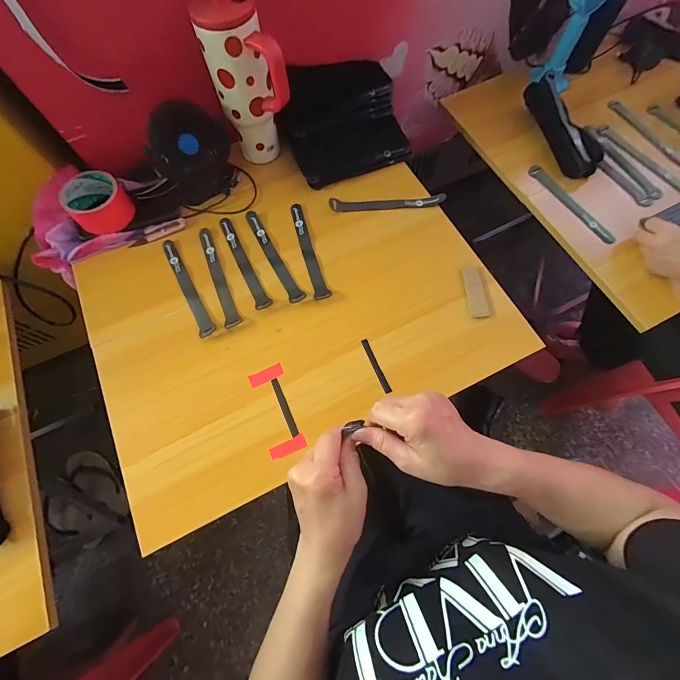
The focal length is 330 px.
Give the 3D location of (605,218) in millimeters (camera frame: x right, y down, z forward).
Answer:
(502, -230, 622)

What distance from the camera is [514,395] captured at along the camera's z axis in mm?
1008

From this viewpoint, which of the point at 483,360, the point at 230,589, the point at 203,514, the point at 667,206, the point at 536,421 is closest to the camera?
the point at 203,514

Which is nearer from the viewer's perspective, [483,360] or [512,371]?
[483,360]

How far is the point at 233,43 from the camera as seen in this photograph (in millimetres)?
426

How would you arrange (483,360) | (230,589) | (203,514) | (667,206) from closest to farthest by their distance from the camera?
(203,514)
(483,360)
(667,206)
(230,589)

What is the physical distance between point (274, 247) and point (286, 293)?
0.305 feet

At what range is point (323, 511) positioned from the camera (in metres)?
0.294

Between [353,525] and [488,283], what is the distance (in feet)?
1.291

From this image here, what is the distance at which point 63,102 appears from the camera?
1.614ft

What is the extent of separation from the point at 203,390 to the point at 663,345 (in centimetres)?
87.0

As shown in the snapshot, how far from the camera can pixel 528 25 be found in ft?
2.200

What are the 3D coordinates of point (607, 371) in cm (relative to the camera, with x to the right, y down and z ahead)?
(67.0, 8.0, 82.6)

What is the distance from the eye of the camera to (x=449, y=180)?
4.337 feet

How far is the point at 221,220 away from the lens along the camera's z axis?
1.842 ft

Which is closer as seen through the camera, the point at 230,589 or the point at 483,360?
the point at 483,360

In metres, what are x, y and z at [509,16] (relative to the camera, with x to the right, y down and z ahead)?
(0.329, -0.627, 0.640)

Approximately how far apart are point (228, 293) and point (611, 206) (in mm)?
712

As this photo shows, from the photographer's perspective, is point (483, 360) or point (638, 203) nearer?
point (483, 360)

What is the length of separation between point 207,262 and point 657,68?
101.7 cm

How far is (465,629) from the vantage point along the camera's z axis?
25.2 cm

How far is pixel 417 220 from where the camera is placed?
538mm

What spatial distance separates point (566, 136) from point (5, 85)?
2.952 feet
